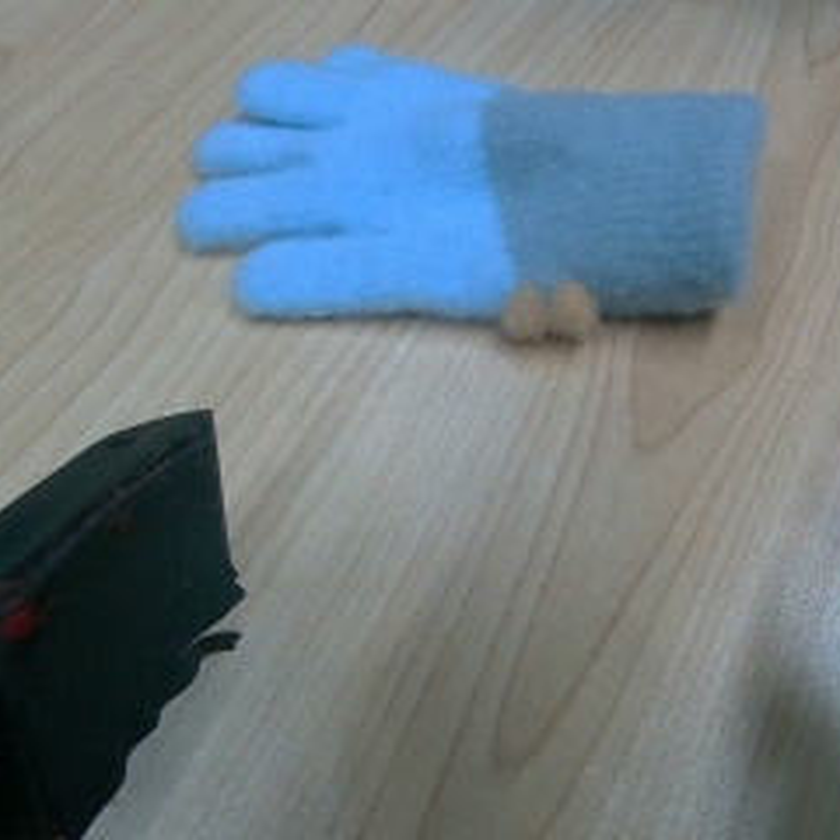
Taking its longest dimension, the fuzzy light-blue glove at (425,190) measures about 12.1 centimetres.
